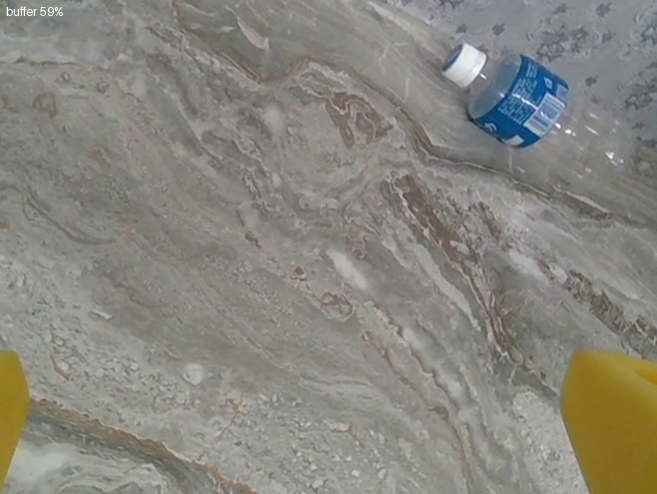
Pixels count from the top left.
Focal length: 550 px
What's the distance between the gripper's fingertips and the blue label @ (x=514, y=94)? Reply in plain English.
That's about 37.0 cm.
